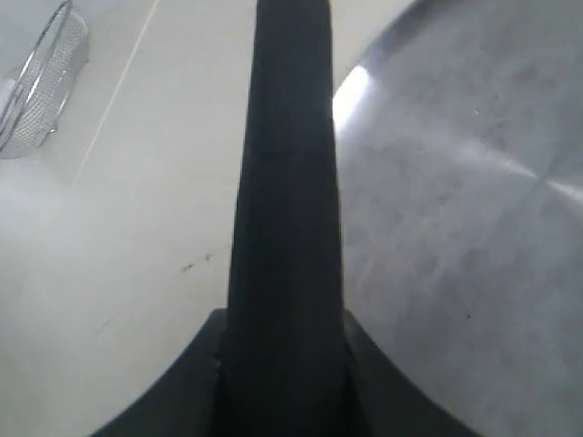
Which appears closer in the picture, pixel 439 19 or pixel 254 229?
pixel 254 229

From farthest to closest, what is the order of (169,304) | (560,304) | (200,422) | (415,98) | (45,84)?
(45,84), (169,304), (415,98), (560,304), (200,422)

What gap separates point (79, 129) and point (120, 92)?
112mm

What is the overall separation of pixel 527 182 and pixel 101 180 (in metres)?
0.488

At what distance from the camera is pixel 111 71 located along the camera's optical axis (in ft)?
2.362

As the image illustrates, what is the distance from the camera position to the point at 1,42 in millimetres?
1020

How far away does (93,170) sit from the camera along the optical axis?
24.27 inches

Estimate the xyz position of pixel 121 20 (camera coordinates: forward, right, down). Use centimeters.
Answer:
(78.5, -26.5, -30.8)

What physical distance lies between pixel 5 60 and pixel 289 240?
4.044 feet

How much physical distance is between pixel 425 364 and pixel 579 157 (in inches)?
3.96

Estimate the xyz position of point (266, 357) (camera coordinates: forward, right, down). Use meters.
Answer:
(0.082, -0.004, 0.022)

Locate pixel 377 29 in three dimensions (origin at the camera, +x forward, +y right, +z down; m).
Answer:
(0.326, 0.055, -0.120)

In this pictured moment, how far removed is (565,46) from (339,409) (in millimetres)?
207

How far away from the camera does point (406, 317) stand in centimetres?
22.7

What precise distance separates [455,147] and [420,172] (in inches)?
0.80

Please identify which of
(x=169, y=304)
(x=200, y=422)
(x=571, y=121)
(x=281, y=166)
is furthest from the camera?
(x=169, y=304)

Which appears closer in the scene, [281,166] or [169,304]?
[281,166]

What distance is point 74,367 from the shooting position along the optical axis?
448 mm

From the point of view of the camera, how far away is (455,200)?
233 millimetres

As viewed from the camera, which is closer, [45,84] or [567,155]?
[567,155]

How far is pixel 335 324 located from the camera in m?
0.087

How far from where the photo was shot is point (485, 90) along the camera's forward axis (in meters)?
0.243

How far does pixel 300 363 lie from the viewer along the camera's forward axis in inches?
3.21
